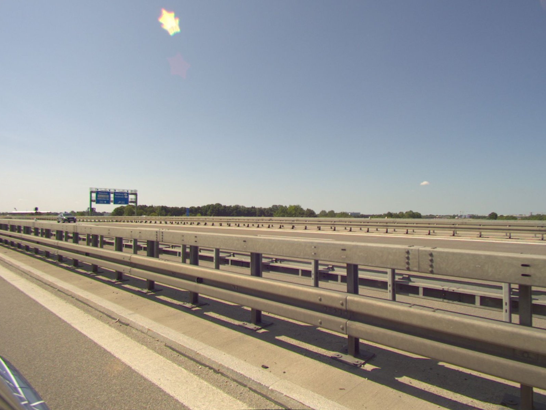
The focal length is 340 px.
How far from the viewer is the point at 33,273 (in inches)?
308

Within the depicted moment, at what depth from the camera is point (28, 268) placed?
8.62 metres

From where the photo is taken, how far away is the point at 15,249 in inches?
514

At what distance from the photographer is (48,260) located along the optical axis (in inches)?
394

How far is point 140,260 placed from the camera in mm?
12434

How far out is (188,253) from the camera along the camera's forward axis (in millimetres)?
8216

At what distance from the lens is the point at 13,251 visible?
12.5 m

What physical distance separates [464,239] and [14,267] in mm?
18774

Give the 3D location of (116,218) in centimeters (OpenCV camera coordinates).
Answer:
(-2568, 211, 5654)

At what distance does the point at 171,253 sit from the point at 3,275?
378 centimetres

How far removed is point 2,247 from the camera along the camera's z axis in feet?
46.0

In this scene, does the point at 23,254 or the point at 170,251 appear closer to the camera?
the point at 170,251

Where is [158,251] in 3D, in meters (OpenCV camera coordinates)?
(-3.06, 1.21, 9.18)

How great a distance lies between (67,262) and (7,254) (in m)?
3.83

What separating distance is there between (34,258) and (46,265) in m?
2.07

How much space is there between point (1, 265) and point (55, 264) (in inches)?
65.6

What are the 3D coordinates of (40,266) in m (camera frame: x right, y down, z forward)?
(-5.93, 1.53, 8.82)

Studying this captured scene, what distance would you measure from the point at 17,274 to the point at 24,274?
0.90ft

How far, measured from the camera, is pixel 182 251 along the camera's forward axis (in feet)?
27.6
